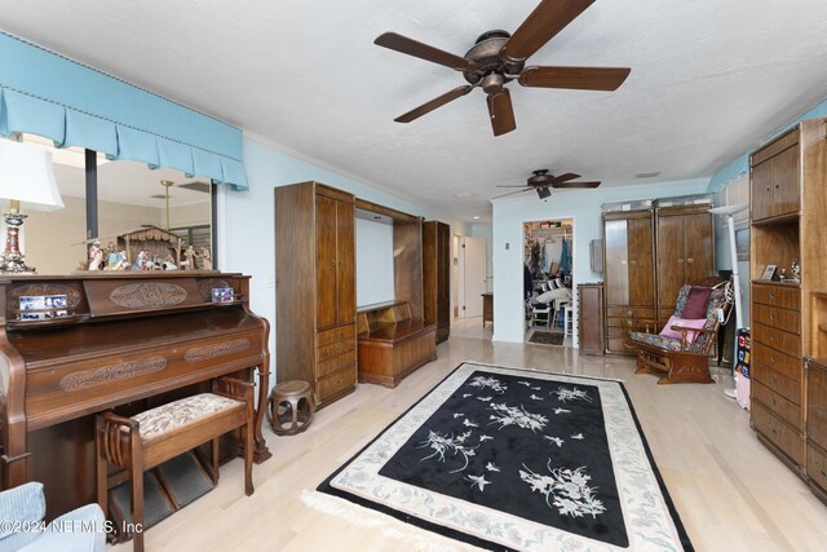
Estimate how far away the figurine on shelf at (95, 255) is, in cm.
196.4
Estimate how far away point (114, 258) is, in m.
2.080
